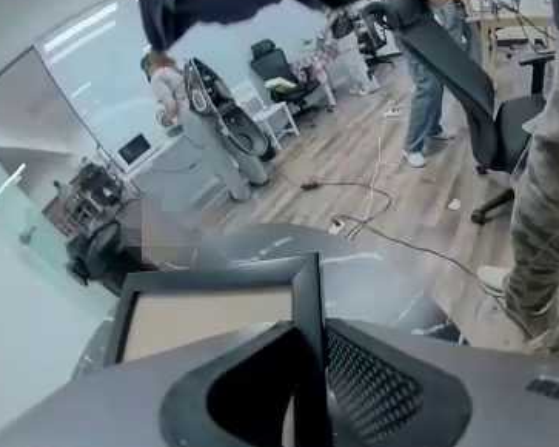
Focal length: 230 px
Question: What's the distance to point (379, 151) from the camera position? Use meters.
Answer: Its depth is about 1.618 m.

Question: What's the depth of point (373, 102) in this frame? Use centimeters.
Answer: It's 227.9 cm away.

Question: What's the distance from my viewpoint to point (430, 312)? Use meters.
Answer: Looks like 0.205 m.

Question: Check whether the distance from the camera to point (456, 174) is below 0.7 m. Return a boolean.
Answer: false

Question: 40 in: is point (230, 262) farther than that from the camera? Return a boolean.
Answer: false

